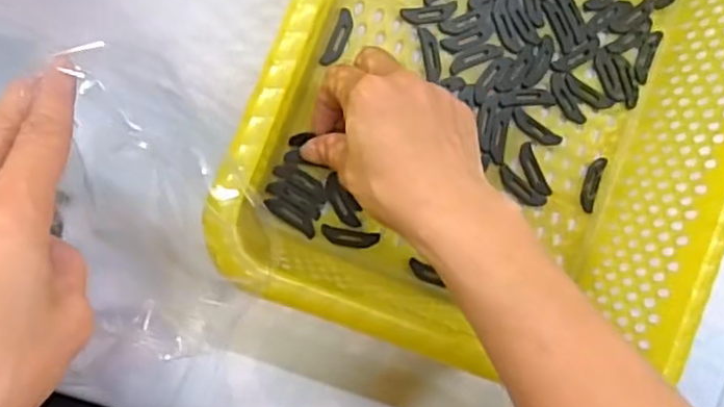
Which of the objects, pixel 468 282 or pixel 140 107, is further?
pixel 140 107

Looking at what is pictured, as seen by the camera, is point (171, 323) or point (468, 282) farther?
point (171, 323)

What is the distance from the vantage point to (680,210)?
40.8 centimetres

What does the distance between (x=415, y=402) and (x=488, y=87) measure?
198 millimetres

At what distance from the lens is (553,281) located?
11.97 inches

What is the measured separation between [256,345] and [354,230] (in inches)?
3.49

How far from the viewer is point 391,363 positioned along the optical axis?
1.447 ft

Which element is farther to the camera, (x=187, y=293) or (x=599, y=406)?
(x=187, y=293)

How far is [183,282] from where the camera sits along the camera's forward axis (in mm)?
411

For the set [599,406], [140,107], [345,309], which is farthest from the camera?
[140,107]

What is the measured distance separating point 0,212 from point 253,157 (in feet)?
0.436

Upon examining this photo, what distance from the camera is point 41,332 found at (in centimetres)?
22.1

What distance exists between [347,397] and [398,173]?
6.70 inches

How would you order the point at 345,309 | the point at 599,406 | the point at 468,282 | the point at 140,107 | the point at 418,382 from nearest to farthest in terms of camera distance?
the point at 599,406, the point at 468,282, the point at 345,309, the point at 140,107, the point at 418,382

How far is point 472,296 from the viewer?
0.309 m

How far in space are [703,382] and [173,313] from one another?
35.2 cm

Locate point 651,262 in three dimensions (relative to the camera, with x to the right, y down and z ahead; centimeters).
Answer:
(16.2, 3.3, 41.3)

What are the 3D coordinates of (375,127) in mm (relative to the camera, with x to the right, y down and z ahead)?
(6, -37, 342)

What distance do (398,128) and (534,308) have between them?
103 millimetres

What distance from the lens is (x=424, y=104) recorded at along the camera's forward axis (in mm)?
355

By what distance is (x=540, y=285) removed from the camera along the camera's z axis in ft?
0.991

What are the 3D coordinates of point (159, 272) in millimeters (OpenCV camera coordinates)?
(-117, 39, 407)

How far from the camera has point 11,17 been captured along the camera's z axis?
0.386m
